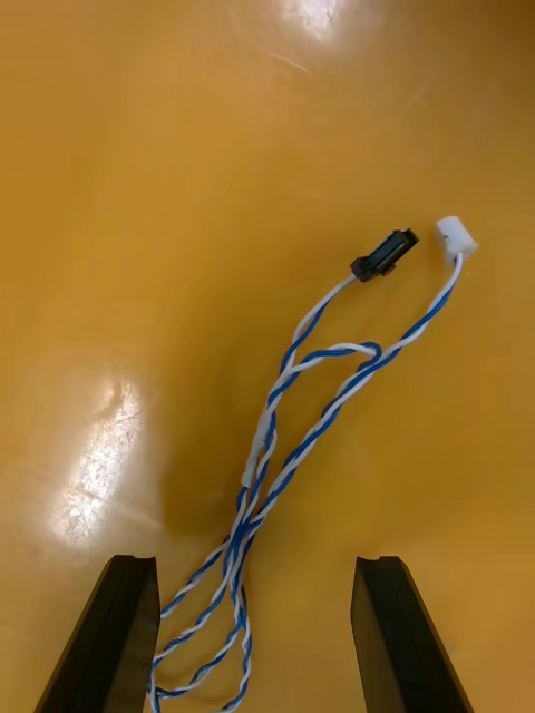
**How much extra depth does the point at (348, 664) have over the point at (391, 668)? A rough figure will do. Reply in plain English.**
Along the optical axis, the point at (348, 664) is offset behind the point at (391, 668) by 0.05 m.

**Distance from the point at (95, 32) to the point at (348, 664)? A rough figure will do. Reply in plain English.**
Straight-line distance, the point at (348, 664) to the point at (95, 32): 0.17 m.

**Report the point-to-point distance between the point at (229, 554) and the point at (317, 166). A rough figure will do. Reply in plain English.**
The point at (229, 554) and the point at (317, 166) sit about 0.10 m from each other.

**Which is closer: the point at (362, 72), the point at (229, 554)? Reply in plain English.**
Between the point at (362, 72) and the point at (229, 554), the lens is nearest to the point at (362, 72).

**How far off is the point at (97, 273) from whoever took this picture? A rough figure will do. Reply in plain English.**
From where the picture was taken, the point at (97, 273) is about 0.10 m away.

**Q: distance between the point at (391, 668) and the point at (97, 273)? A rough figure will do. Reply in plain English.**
The vector from the point at (391, 668) to the point at (97, 273) has a length of 0.10 m.

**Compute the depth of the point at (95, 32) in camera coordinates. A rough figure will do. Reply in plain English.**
The point at (95, 32) lies at roughly 0.08 m from the camera.

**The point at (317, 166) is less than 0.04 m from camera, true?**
no

